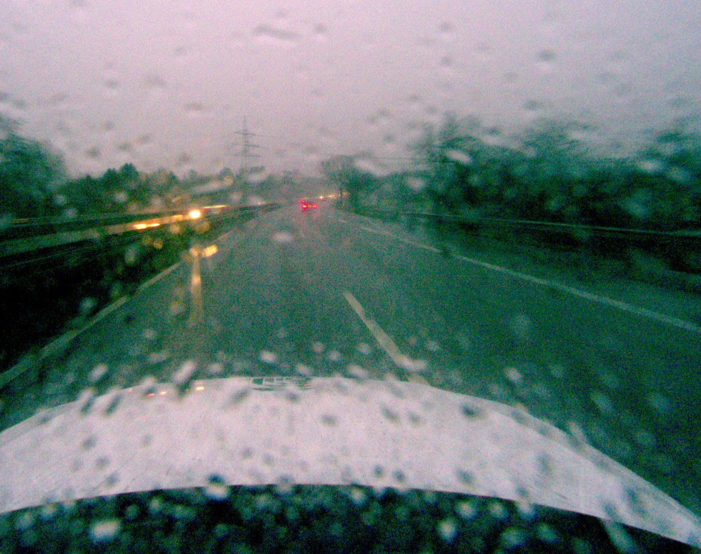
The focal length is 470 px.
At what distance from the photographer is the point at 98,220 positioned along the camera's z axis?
9.28 m

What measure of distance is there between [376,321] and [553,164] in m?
25.7

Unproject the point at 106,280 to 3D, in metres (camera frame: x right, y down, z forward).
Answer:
(-4.65, 0.11, 8.42)

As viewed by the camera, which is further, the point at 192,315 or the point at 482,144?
the point at 482,144

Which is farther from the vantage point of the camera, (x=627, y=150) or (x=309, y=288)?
(x=627, y=150)

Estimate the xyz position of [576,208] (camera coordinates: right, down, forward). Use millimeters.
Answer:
(9598, -3085, 22315)

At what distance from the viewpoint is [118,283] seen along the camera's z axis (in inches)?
324

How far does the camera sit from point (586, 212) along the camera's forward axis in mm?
21739

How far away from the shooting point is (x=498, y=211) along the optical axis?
3162cm

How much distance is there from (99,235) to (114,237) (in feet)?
4.22

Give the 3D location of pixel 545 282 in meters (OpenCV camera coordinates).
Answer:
(3.50, 0.03, 9.61)

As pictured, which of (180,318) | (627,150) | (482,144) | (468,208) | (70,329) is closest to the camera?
(70,329)

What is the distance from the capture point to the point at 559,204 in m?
28.2

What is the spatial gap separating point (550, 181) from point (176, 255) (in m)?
23.5

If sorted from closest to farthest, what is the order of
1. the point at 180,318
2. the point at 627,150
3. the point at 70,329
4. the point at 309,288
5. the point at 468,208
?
the point at 70,329 → the point at 180,318 → the point at 309,288 → the point at 627,150 → the point at 468,208

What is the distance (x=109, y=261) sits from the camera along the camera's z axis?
12.0 m

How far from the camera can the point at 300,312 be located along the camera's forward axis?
6709 millimetres

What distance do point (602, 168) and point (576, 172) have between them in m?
3.51

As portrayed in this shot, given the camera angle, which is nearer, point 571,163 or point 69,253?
point 69,253

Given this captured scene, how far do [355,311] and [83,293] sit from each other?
14.4 feet

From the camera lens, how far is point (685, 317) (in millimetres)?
6903

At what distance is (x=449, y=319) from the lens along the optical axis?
653cm

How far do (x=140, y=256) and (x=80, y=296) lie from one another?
5.58 meters
